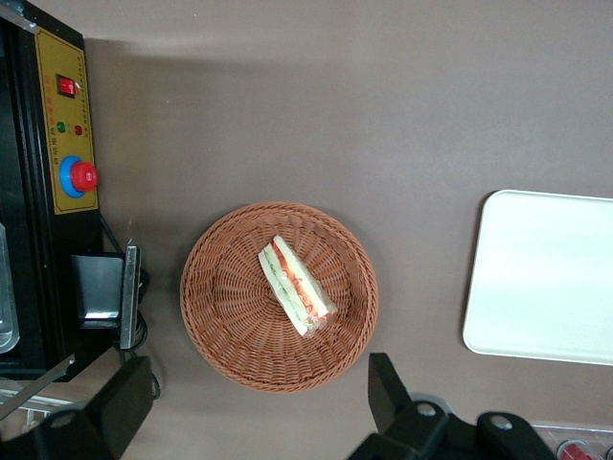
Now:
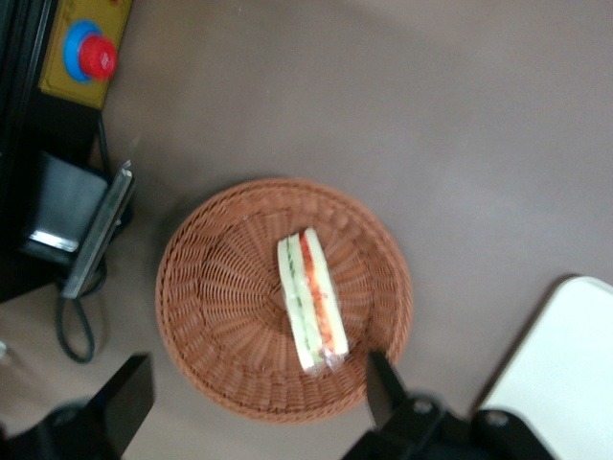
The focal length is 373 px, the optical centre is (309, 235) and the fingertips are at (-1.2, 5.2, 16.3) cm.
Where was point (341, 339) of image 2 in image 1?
[320, 305]
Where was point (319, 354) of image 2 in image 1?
[308, 321]
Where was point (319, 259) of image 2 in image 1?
[289, 255]
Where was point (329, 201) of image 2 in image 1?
[280, 212]
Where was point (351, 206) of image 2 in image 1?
[297, 209]
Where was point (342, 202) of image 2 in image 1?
[289, 209]
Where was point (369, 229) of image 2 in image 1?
[316, 220]
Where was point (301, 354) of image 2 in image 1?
[297, 326]
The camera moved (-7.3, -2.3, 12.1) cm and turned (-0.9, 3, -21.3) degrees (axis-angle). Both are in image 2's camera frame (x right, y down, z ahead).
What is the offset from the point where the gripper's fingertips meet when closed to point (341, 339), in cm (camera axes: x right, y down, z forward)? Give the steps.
Same point in image 1: (320, 305)
Lens distortion: small
Corrected for the turn = (320, 305) rotated by (0.9, -3, 21.3) degrees = (276, 295)
Disparity in x = 276 − 341 = -65 px
Pixels from centre = 276 − 309 = -33 px
Depth = (focal length × move right − pixels from centre × move ahead) / disparity = (373 × (-7.3) − (-33) × 12.1) / (-65) = (-2722.9 − (-399.3)) / (-65) = -2323.6 / (-65) = 35.7 cm
Right of the camera = (x − centre x) × depth / focal length = (341 − 309) × 35.7 / 373 = 3.1 cm
Down from the camera = (y − centre y) × depth / focal length = (339 − 235) × 35.7 / 373 = 10.0 cm
From the fingertips = (right, down, depth) − fingertips = (3.1, 10.0, 35.7) − (-1.2, 5.2, 16.3) = (4.3, 4.8, 19.4) cm
Would the fingertips close on that exact spot? no
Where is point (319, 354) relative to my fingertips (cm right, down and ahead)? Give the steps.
Same point in image 1: (308, 321)
Lens distortion: small
Corrected for the turn = (308, 321) rotated by (0.9, -3, 21.3) degrees = (259, 305)
Disparity in x = 259 − 319 = -60 px
Pixels from centre = 259 − 309 = -50 px
Depth = (focal length × move right − pixels from centre × move ahead) / disparity = (373 × (-7.3) − (-50) × 12.1) / (-60) = (-2722.9 − (-605)) / (-60) = -2117.9 / (-60) = 35.3 cm
Right of the camera = (x − centre x) × depth / focal length = (319 − 309) × 35.3 / 373 = 0.9 cm
Down from the camera = (y − centre y) × depth / focal length = (354 − 235) × 35.3 / 373 = 11.3 cm
From the fingertips = (right, down, depth) − fingertips = (0.9, 11.3, 35.3) − (-1.2, 5.2, 16.3) = (2.1, 6.1, 19.0) cm
Would the fingertips close on that exact spot? no
